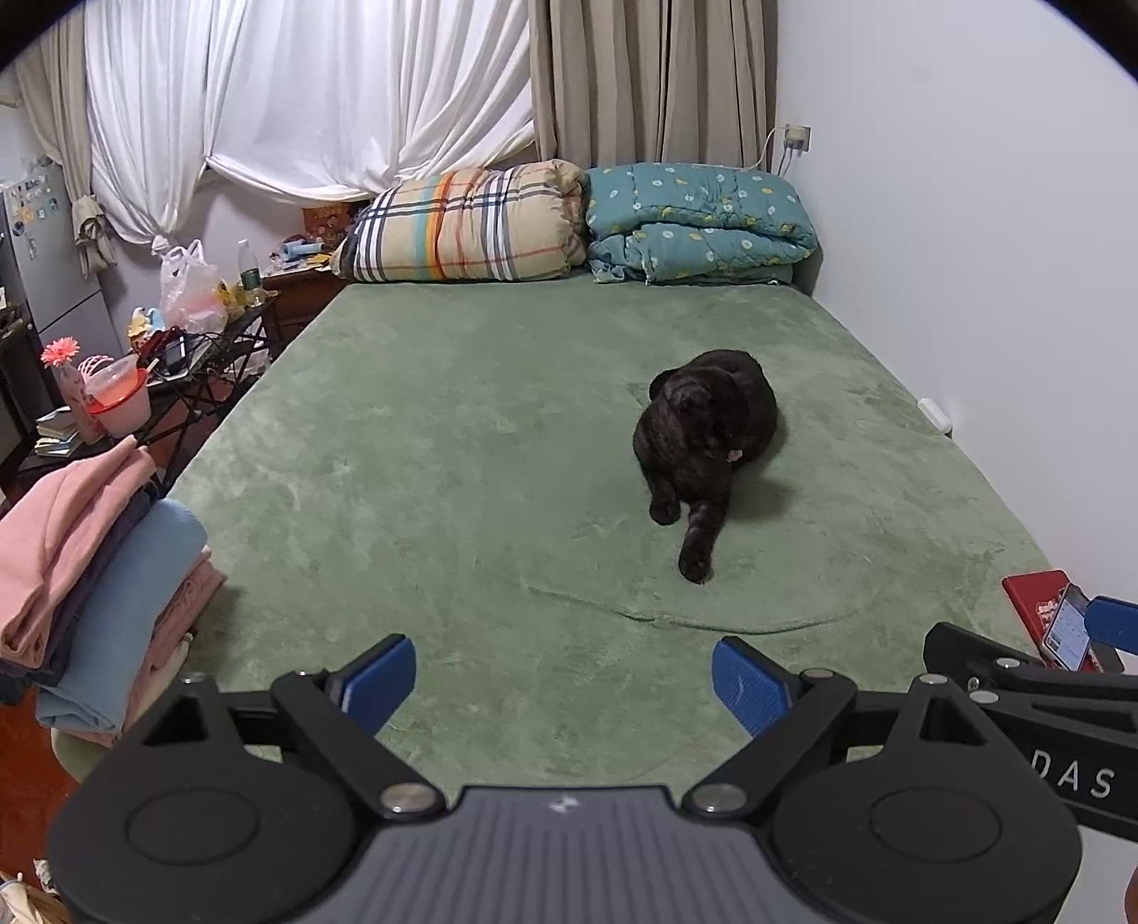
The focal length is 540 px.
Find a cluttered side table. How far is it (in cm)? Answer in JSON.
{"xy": [178, 355], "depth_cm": 96.0}
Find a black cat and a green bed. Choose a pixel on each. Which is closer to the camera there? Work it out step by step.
Black cat: pixel (704, 441), depth ≈ 62.1 cm
Green bed: pixel (440, 441), depth ≈ 79.0 cm
Compare the depths: 62.1 < 79.0
Answer: black cat
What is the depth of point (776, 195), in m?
1.337
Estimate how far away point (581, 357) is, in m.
1.002
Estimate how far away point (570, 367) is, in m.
0.974
